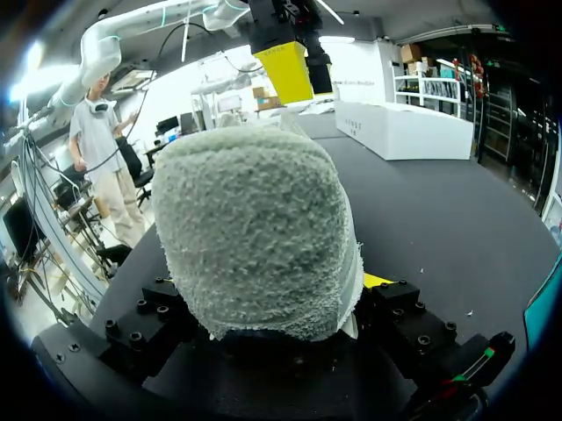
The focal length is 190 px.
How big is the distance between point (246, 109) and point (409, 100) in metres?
3.940

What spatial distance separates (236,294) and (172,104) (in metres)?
4.975

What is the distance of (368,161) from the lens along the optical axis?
312mm

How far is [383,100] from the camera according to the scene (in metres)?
3.341

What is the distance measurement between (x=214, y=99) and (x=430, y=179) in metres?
2.111

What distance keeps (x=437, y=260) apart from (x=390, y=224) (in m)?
0.064

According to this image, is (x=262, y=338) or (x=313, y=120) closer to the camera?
(x=262, y=338)

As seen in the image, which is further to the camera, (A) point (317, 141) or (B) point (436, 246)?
(A) point (317, 141)

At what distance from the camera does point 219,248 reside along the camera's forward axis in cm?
4.6

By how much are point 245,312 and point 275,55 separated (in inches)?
4.71

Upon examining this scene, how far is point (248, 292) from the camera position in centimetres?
4.9

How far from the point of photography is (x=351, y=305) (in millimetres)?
65

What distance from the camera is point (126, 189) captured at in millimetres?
887

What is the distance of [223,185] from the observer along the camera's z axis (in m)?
0.043

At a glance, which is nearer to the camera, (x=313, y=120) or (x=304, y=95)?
(x=304, y=95)

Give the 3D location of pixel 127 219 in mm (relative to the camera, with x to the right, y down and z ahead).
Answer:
(-975, 80, 872)

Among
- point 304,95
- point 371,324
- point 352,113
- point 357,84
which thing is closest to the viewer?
point 371,324

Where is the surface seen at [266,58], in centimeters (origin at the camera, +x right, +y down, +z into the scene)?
(-0.9, -8.4, 8.0)

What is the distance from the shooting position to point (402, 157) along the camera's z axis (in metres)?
0.299

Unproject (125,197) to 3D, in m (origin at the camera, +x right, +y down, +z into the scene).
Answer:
(-1.007, -0.059, 0.875)

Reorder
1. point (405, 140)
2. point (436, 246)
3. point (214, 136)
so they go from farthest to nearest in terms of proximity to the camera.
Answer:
point (405, 140)
point (436, 246)
point (214, 136)

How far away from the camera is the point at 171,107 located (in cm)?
345.7

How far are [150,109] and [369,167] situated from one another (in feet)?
17.152
